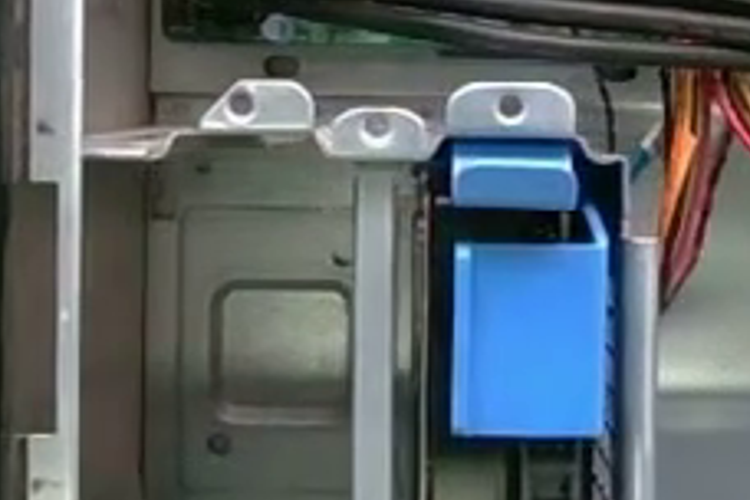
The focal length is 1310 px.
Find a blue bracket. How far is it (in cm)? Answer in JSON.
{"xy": [527, 300], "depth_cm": 17.6}
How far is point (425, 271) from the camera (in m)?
0.181
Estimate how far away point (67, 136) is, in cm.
16.4
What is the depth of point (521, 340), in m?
0.175
